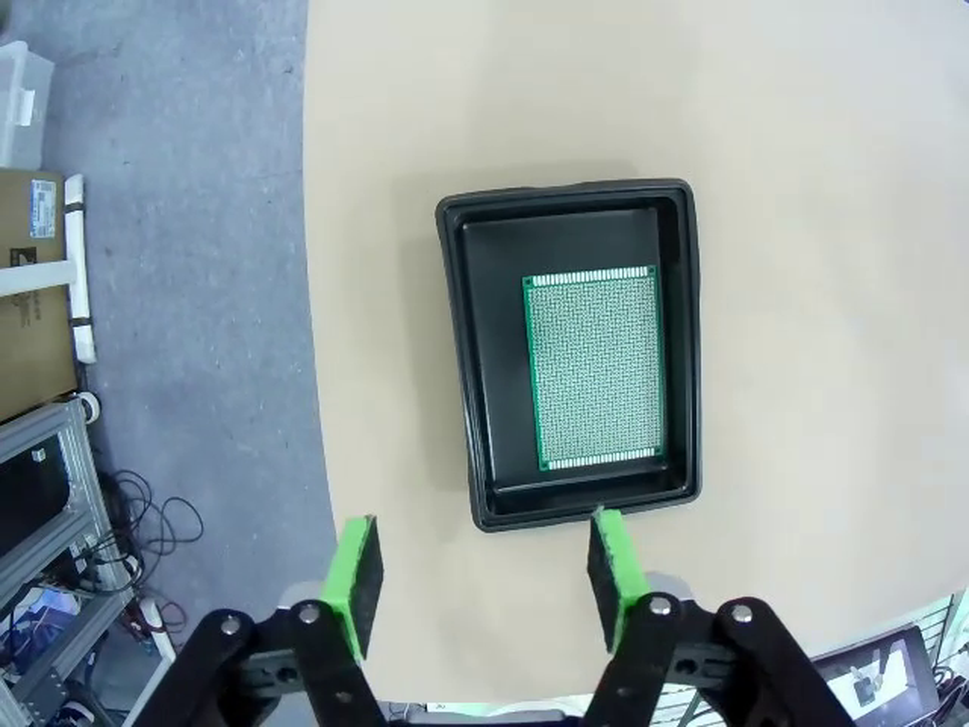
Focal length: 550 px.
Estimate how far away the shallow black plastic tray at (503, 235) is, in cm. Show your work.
True size ≈ 13.4 cm
Edges: (458, 364), (699, 335)
Size in pixels = √((699 - 458)² + (364 - 335)²) = 243 px
Depth = focal length · true size / size in pixels = 550 · 13.4 / 243 = 30.3 cm
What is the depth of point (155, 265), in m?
1.131
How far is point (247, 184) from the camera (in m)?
1.097
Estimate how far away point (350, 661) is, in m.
0.091
